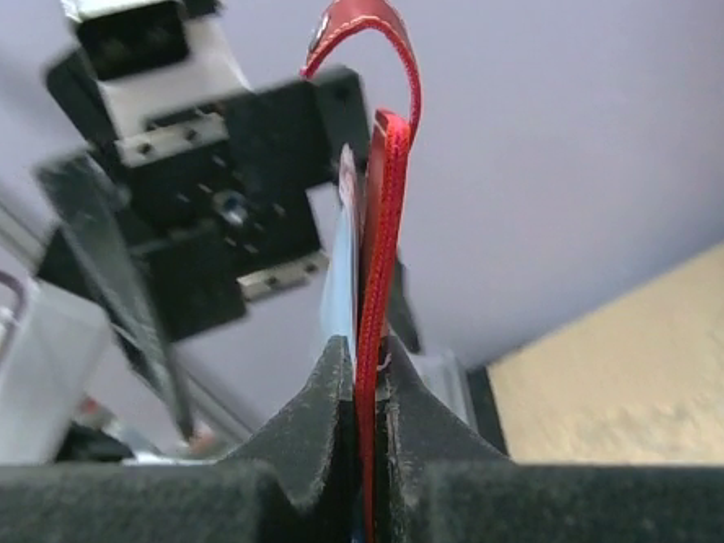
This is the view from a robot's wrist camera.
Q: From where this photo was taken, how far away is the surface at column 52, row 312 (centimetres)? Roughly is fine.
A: ~39 cm.
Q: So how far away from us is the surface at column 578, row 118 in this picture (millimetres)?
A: ~660 mm.
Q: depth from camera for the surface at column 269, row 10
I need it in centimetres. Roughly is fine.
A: ~61 cm.
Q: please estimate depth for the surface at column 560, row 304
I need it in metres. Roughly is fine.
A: ~0.78 m.
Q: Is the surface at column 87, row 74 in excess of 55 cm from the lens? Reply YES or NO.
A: NO.
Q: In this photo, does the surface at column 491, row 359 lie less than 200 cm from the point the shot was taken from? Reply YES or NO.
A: YES.
